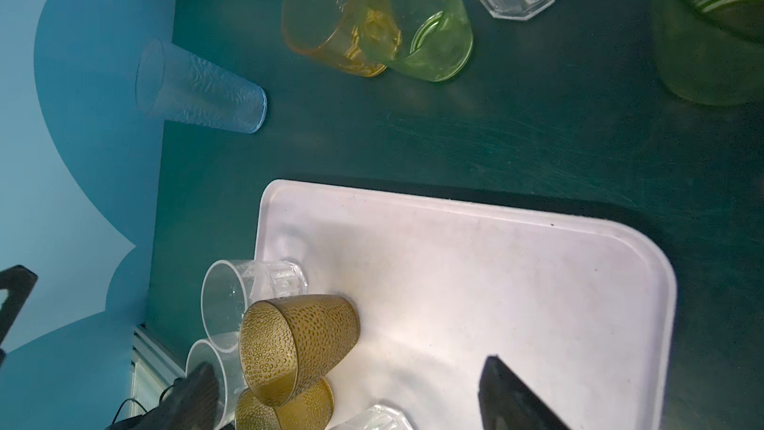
To reach the pale blue tumbler seen at (186, 90), the tray seen at (465, 280) would have to move horizontally in the image, toward the left.
The pale blue tumbler seen at (186, 90) is the target; the vertical direction the tray seen at (465, 280) needs to travel in the image is up.
